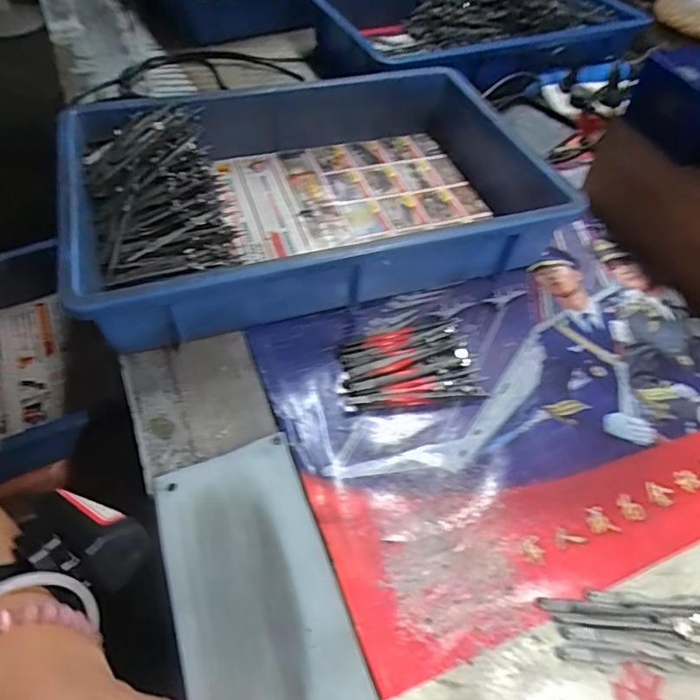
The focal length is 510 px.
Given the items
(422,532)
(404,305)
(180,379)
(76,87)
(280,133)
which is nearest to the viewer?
(422,532)

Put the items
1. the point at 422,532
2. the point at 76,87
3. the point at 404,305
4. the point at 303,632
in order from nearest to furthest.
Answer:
the point at 303,632 < the point at 422,532 < the point at 404,305 < the point at 76,87

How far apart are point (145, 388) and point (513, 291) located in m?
0.339

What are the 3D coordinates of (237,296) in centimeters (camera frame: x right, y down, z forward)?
(-8.7, -4.1, 39.5)

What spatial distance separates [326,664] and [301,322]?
0.261 m

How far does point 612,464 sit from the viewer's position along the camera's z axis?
379 mm

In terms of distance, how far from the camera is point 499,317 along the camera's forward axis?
468mm

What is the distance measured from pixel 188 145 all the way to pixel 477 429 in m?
0.376

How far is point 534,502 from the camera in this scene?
35.7cm

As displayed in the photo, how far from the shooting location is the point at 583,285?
497mm

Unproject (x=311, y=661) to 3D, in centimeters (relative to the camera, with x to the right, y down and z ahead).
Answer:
(-2.2, 17.5, 28.6)

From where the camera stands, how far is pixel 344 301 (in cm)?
45.2

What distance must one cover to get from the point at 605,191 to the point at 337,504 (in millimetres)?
448

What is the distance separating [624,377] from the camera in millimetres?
430

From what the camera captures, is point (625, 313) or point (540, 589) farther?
point (625, 313)

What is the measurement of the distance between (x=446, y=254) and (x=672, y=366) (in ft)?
0.715

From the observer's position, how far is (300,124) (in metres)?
0.594

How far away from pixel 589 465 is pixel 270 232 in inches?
14.17

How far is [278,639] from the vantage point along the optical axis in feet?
0.954

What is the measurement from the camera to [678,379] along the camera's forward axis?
43.2 centimetres

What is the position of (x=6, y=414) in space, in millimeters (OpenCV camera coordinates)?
(-395, 74, 585)

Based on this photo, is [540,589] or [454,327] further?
[454,327]

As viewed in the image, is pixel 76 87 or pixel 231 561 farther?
pixel 76 87
